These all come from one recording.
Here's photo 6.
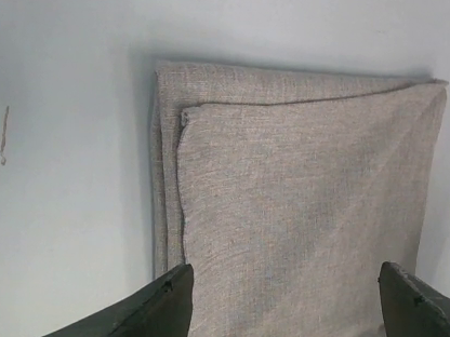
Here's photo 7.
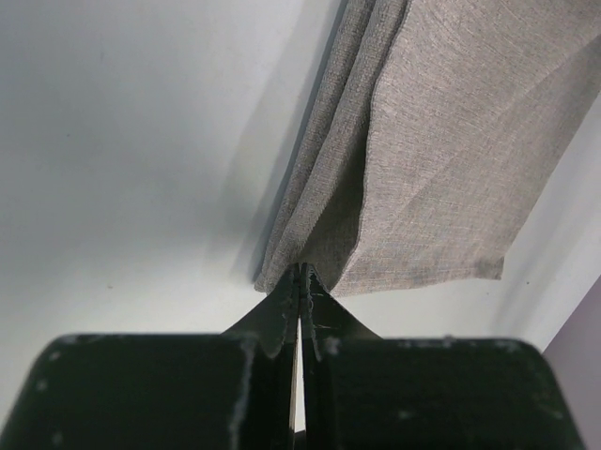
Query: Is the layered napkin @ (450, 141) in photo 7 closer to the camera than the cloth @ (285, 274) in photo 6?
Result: yes
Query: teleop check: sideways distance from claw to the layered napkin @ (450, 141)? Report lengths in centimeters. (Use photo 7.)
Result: right by 8.0 cm
